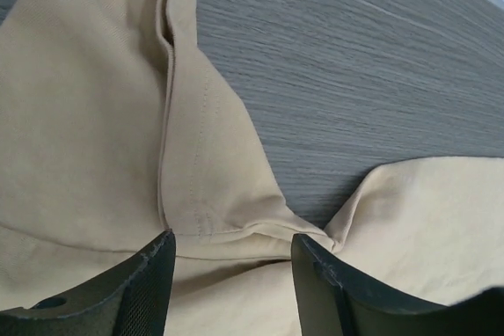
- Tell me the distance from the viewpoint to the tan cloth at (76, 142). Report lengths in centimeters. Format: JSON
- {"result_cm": 15.0}
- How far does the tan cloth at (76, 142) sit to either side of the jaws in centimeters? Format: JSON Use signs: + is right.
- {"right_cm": -7.0}
